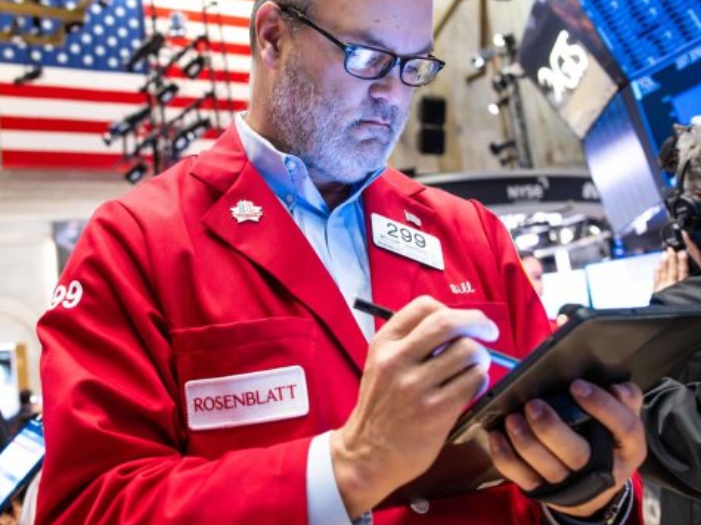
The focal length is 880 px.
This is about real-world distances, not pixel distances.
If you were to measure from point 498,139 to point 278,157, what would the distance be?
14177 millimetres

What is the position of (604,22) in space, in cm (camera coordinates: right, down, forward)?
(133, -126, 477)

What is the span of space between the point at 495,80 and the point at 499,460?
36.9 ft

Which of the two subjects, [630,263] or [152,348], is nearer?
[152,348]

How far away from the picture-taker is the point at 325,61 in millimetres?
1478

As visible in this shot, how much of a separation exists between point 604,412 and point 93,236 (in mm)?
766

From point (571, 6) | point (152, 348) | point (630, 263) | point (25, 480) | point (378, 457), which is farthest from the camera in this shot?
point (571, 6)

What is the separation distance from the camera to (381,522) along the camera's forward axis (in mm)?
1259

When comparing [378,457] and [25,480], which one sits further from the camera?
[25,480]

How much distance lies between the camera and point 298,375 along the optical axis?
49.4 inches

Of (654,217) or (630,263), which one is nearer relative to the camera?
(630,263)

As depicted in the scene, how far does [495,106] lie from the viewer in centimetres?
1370

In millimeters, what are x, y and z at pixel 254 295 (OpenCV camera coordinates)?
(-145, 50, 1318)

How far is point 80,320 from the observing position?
1208 mm

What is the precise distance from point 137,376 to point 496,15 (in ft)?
47.9

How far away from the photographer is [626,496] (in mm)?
1369

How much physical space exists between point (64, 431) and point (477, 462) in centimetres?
56

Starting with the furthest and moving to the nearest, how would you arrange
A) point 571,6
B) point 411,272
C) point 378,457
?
point 571,6 > point 411,272 > point 378,457

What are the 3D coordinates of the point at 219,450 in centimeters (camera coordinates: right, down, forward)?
(-18, 26, 122)

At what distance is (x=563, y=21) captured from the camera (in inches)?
202

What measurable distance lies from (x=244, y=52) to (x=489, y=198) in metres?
3.96

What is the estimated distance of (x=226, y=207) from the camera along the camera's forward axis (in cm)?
140

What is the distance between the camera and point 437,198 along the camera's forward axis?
1.70 metres
